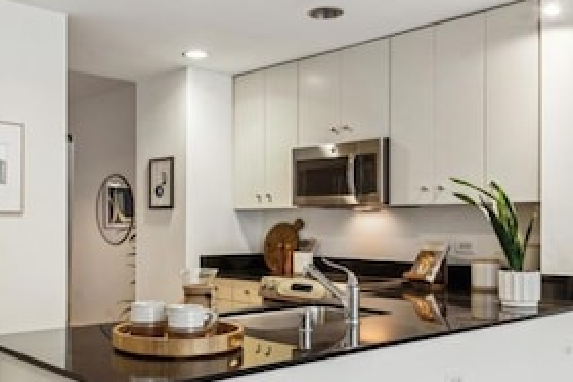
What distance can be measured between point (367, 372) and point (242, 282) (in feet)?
8.43

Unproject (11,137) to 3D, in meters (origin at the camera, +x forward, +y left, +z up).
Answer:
(3.23, 1.35, 0.26)

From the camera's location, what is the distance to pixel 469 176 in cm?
358

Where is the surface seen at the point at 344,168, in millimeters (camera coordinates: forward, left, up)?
(4124, -341, 127)

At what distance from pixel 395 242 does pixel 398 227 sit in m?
0.09

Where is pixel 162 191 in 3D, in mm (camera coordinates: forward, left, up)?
(4899, 911, -6)

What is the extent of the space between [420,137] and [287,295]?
118 cm

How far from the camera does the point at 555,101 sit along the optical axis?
3202 mm

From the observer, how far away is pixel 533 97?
11.0 ft

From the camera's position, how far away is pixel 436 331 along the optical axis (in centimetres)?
211

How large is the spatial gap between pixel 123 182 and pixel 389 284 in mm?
2906

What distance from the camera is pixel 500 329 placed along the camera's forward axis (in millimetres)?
2430

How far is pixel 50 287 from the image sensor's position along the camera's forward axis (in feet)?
11.1

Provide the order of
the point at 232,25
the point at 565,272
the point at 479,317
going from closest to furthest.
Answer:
the point at 479,317
the point at 565,272
the point at 232,25

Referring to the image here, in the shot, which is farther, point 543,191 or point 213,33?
point 213,33

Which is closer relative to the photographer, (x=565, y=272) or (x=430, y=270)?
(x=565, y=272)

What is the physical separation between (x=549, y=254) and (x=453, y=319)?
0.97 metres

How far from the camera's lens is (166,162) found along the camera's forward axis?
4887 mm

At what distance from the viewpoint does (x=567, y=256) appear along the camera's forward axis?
10.2 ft

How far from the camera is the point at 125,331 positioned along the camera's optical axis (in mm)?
1721

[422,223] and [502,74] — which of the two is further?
[422,223]

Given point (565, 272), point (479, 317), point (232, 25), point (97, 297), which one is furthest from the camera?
point (97, 297)

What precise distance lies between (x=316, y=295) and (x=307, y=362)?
2.20 metres
